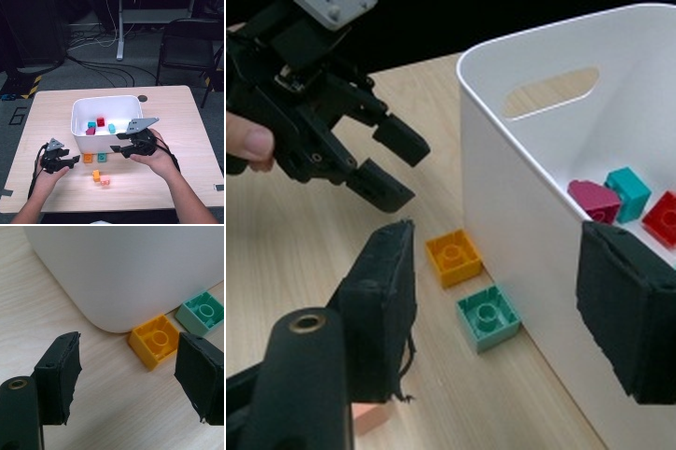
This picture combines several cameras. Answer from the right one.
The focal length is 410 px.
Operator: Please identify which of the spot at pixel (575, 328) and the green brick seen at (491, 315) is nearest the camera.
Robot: That would be the spot at pixel (575, 328).
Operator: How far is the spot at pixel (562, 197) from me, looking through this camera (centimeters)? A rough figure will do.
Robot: Around 16 centimeters.
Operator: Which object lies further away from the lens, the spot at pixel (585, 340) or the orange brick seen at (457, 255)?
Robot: The orange brick seen at (457, 255) is the farther one.
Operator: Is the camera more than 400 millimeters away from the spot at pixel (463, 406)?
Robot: No
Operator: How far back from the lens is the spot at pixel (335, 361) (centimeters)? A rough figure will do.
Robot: Roughly 6 centimeters from the viewpoint.
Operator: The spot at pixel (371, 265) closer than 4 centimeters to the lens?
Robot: No
